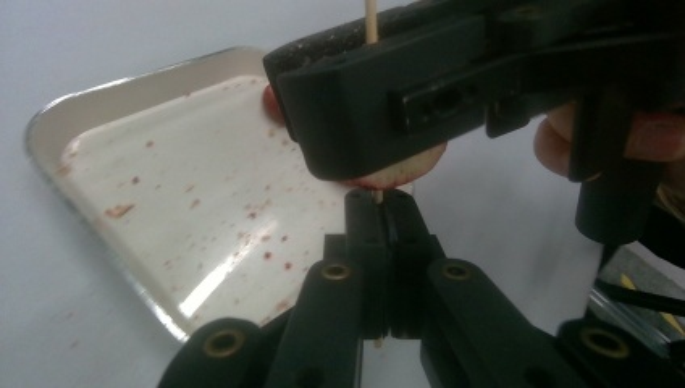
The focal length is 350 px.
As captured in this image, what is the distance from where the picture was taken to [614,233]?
134 mm

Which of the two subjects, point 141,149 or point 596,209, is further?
point 141,149

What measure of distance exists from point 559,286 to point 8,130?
320 millimetres

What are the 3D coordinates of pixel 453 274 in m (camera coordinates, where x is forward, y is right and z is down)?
(0.085, 0.027, 0.019)

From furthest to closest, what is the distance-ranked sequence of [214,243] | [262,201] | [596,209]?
[262,201], [214,243], [596,209]

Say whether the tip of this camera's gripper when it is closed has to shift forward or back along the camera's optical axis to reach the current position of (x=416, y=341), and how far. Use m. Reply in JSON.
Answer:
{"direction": "forward", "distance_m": 0.060}

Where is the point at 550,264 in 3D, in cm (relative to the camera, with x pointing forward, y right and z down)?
(23.6, 14.1, 4.7)

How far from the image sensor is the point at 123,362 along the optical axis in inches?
5.14

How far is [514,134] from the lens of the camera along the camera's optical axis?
0.312 metres

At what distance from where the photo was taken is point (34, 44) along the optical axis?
0.647 feet

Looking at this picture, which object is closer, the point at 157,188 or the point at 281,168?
the point at 157,188

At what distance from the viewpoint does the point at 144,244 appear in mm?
154

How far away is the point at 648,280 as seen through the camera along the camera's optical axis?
141.5 cm

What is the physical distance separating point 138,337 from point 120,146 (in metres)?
0.095

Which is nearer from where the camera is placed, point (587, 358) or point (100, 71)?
point (587, 358)

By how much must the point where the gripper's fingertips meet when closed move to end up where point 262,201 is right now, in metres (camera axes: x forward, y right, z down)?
(0.072, -0.052, -0.004)

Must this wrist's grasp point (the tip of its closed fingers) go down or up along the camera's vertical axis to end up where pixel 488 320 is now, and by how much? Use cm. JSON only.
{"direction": "down", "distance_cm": 1.7}

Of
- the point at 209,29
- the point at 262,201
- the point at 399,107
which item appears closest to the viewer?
the point at 399,107

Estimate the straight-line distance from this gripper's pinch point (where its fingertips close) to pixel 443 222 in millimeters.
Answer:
125

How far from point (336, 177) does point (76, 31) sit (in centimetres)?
24.2

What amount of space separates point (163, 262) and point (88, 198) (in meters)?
0.046

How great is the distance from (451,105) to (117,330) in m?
0.147

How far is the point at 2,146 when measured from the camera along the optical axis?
0.525ft

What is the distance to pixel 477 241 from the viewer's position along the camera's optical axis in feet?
0.740

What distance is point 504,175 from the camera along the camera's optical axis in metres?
0.275

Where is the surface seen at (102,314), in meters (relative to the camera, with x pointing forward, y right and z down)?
(0.137, -0.094, 0.047)

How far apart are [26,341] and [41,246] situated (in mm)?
38
